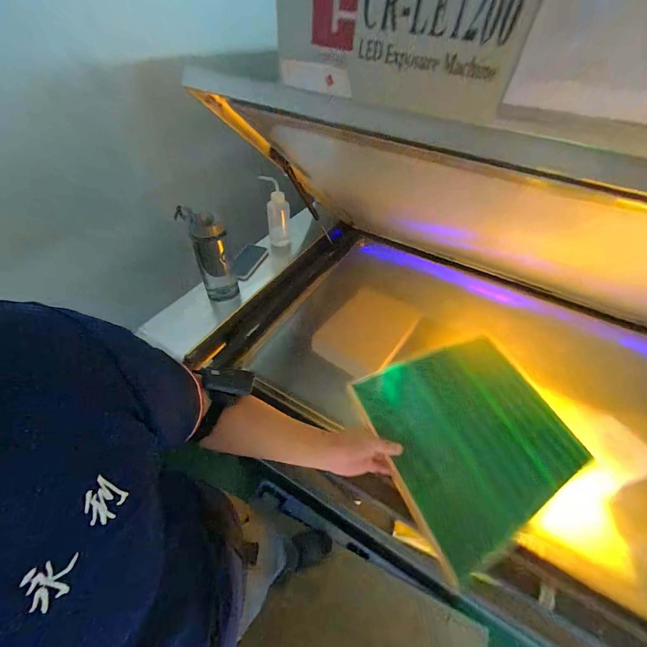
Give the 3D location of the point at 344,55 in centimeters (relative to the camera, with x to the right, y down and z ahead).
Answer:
(5.0, -62.8, 68.7)

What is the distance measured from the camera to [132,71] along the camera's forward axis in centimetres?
71.3

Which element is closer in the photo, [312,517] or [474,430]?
[474,430]

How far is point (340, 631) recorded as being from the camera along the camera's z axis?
0.97 m

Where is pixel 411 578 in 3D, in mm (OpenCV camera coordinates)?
(345, 994, 1145)

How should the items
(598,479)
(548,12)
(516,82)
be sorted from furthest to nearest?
(598,479) > (516,82) > (548,12)

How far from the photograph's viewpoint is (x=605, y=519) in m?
0.72

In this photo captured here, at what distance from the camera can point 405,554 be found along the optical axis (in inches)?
47.10

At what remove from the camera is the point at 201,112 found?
769 millimetres

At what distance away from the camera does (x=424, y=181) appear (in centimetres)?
100.0

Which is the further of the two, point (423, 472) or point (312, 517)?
point (312, 517)

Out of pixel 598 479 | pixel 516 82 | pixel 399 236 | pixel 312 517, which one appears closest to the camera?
pixel 516 82

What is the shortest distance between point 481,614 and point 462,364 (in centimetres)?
111.1

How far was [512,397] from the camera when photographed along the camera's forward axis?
592 mm

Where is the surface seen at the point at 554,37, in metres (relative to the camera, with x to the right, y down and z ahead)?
(0.433, -0.535, 0.549)

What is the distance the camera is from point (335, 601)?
105.7 cm

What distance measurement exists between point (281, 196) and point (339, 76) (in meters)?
0.34

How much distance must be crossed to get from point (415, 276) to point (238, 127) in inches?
33.85

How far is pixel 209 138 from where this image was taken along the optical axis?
33.38 inches

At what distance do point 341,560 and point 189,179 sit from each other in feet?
5.12

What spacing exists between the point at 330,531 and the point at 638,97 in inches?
62.69

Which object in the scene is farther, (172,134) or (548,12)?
(172,134)

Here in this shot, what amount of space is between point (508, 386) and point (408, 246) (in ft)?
2.25
